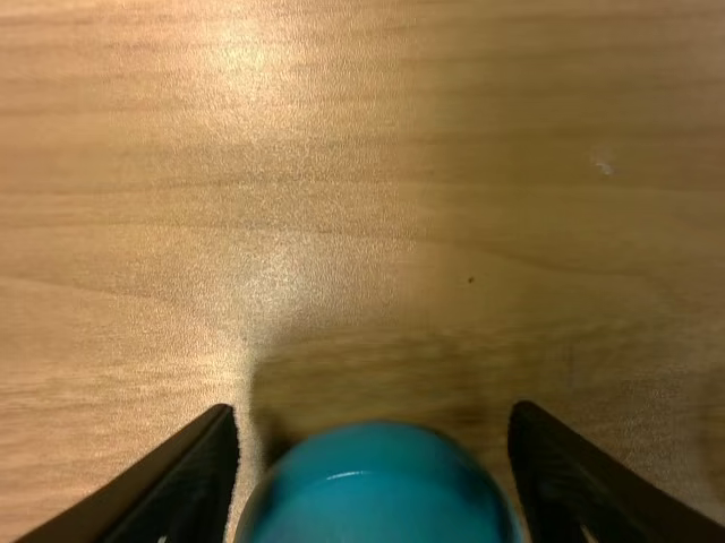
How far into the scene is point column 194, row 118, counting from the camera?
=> Approx. 9.7 cm
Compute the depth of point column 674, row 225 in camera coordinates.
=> Approx. 9.4 cm
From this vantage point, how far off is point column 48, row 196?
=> Approx. 10.1 cm
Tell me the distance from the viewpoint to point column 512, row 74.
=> Approx. 9.3 cm
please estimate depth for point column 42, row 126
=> Approx. 9.9 cm
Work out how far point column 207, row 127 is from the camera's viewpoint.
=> Approx. 9.7 cm
